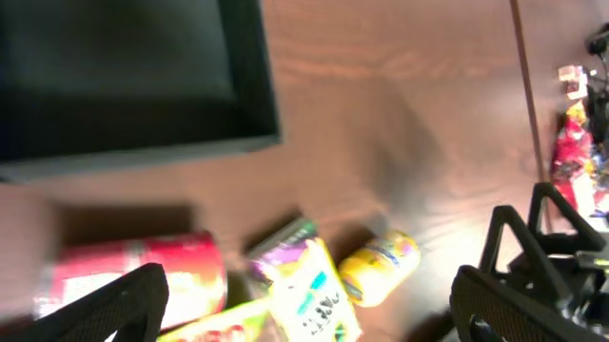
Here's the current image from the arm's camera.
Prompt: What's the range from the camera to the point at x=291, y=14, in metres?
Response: 0.364 metres

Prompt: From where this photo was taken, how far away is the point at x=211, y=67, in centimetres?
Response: 30.1 centimetres

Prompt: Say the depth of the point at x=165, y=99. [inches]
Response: 10.8 inches

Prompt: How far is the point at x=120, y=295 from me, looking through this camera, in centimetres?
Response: 7.4 centimetres

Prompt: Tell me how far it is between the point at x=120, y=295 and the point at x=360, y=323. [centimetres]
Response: 37.2 centimetres

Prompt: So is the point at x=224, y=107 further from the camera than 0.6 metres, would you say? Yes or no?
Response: no

